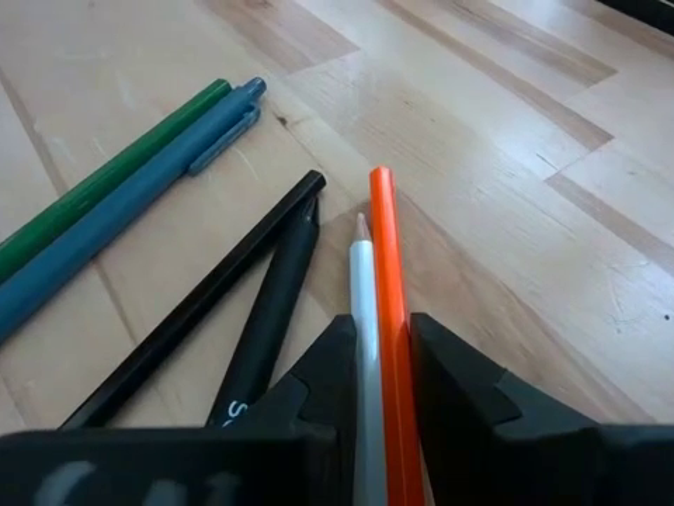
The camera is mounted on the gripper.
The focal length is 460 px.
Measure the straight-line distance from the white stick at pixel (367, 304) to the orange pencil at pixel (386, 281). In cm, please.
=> 0.7 cm.
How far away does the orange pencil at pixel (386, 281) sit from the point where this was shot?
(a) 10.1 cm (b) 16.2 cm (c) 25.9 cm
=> a
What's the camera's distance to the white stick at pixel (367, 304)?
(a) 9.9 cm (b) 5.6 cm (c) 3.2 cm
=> a
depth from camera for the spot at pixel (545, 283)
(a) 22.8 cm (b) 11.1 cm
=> b
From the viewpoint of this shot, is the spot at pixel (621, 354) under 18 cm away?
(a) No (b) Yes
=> b
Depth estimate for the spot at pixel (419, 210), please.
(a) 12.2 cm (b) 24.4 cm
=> a
